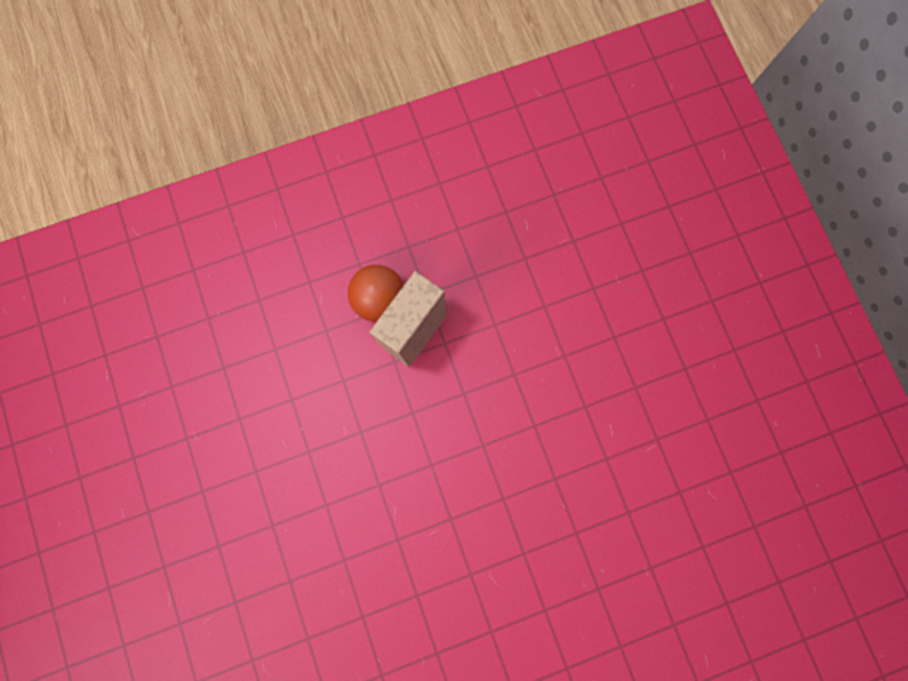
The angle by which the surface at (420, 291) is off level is 0°.
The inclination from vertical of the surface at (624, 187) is 90°.
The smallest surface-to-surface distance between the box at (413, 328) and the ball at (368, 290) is 0.5cm.
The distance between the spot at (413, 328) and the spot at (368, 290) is 6.4cm.
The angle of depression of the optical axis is 81°.
